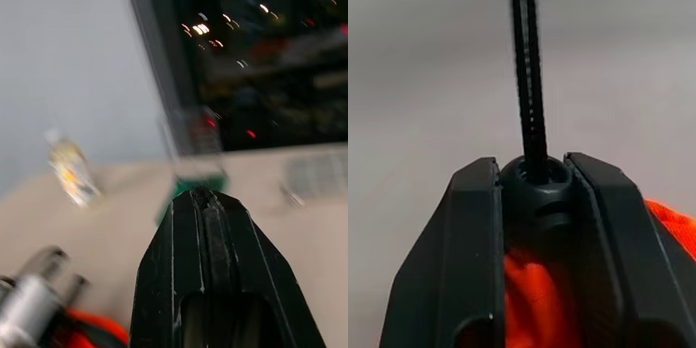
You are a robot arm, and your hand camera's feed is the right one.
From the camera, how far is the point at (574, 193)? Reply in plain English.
The picture puts the point at (574, 193) at a depth of 0.085 m.
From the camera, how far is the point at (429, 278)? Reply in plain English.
The picture puts the point at (429, 278) at a depth of 0.065 m.
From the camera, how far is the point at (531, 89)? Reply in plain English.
The picture puts the point at (531, 89) at a depth of 0.086 m.
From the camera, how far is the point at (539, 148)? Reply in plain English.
The picture puts the point at (539, 148) at a depth of 0.088 m.
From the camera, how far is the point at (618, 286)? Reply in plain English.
The picture puts the point at (618, 286) at a depth of 0.065 m.
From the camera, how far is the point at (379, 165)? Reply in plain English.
The picture puts the point at (379, 165) at a depth of 0.156 m.
